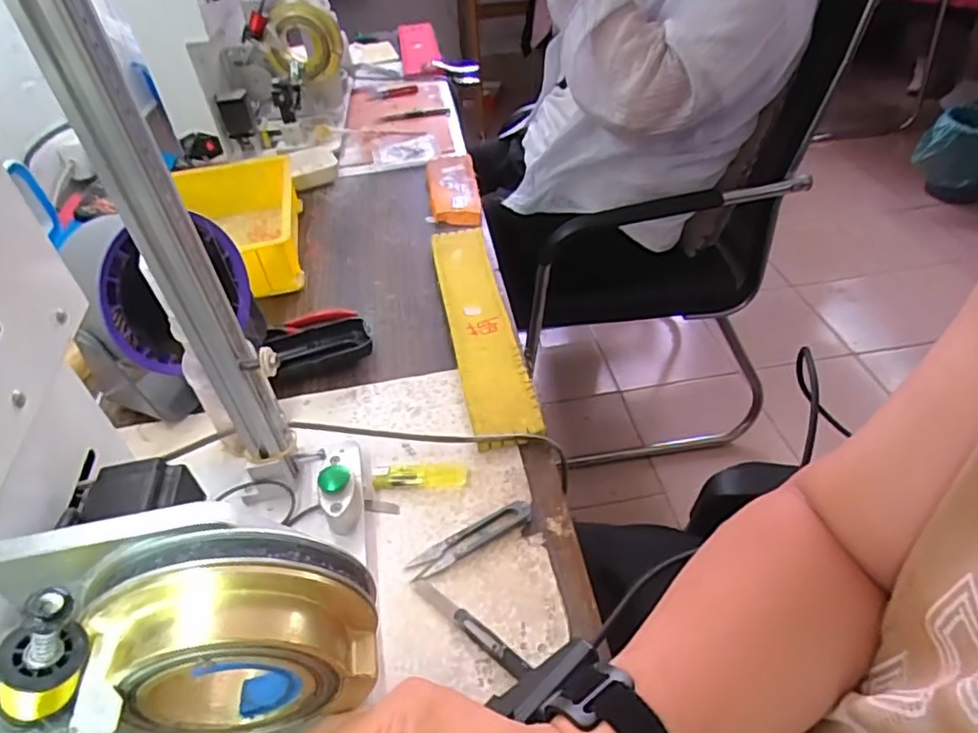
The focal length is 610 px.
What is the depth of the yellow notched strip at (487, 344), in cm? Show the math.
Edge pixels: (457, 229), (510, 433)
Physical span ≈ 22.5 cm
Span in the image = √((510 - 457)² + (433 - 229)²) = 211 px
Depth = focal length · physical span / span in the image = 610 · 22.5 / 211 = 65.0 cm
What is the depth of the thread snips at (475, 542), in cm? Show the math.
Edge pixels: (411, 572), (531, 504)
Physical span ≈ 10.4 cm
Span in the image = √((531 - 411)² + (572 - 504)²) = 138 px
Depth = focal length · physical span / span in the image = 610 · 10.4 / 138 = 46.0 cm
